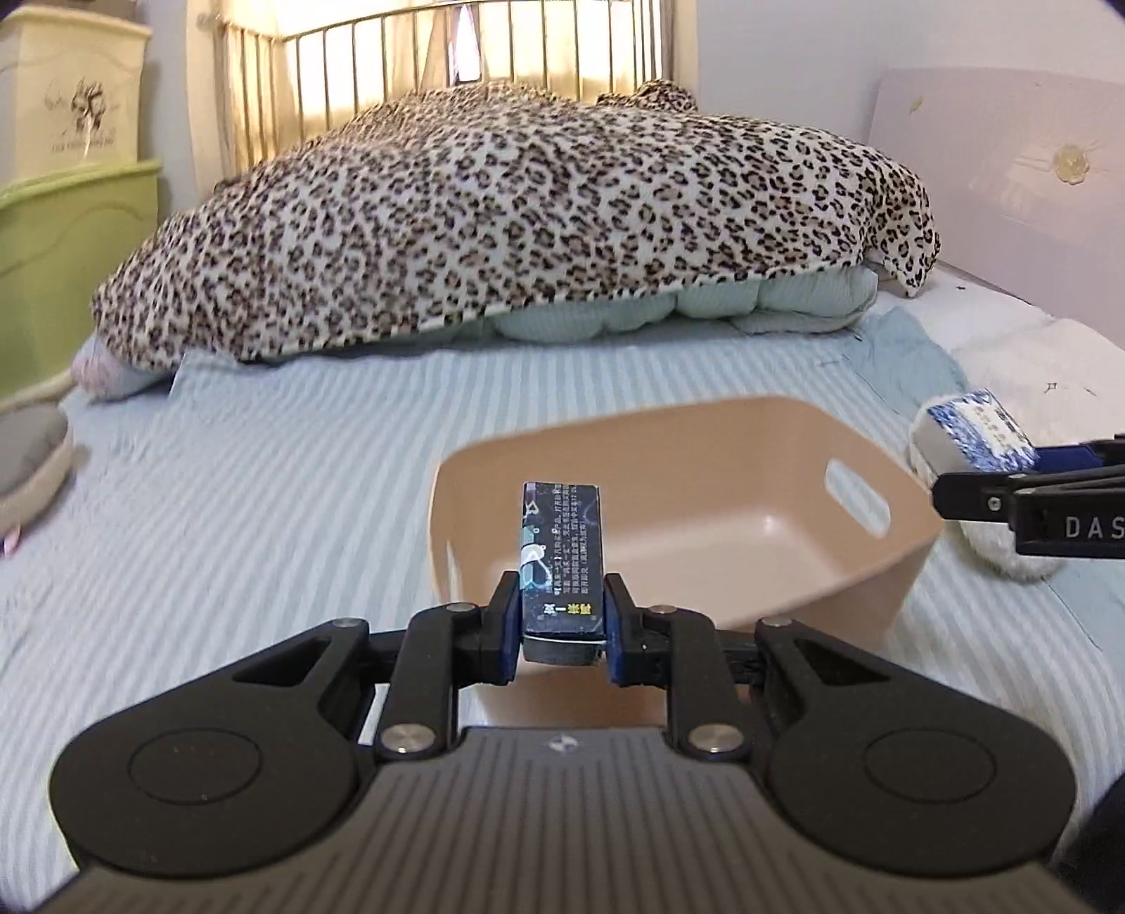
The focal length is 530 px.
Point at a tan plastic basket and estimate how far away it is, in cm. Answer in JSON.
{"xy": [704, 507], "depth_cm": 42.6}
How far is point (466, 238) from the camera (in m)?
0.69
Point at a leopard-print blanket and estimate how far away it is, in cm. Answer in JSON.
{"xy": [507, 211], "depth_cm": 67.3}
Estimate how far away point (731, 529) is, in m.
0.43
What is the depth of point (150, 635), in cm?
30.9
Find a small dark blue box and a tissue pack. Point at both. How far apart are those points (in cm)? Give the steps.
Small dark blue box: at (563, 556), depth ~ 13.7 cm
Tissue pack: at (974, 433), depth ~ 16.8 cm
Gap across the image ~ 17.4 cm
Depth gap = 16.8 - 13.7 = 3.1 cm
Total distance = sqrt(gap across the image**2 + depth gap**2) = sqrt(17.4**2 + 3.1**2) = 17.7 cm
